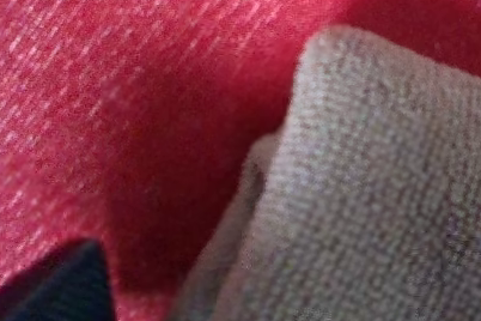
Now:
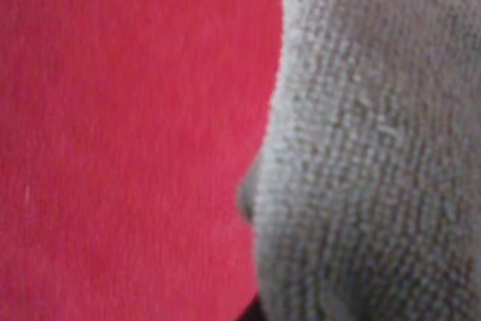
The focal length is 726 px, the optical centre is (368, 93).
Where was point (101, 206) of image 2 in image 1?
out of view
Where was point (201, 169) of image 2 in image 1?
out of view
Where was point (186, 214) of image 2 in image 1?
out of view
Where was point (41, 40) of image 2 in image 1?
out of view
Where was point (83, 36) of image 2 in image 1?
out of view
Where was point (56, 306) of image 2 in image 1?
out of view
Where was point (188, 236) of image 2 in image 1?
out of view
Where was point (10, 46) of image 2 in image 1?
out of view
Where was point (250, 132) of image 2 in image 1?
out of view
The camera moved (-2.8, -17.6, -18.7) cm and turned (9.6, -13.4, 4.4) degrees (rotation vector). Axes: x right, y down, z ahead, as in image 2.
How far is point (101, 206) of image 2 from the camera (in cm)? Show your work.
Same point in image 1: out of view, so can't triangulate
Depth by eye ≈ 30.8 cm
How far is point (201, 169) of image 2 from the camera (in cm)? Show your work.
Same point in image 1: out of view, so can't triangulate
Depth by eye ≈ 29.9 cm
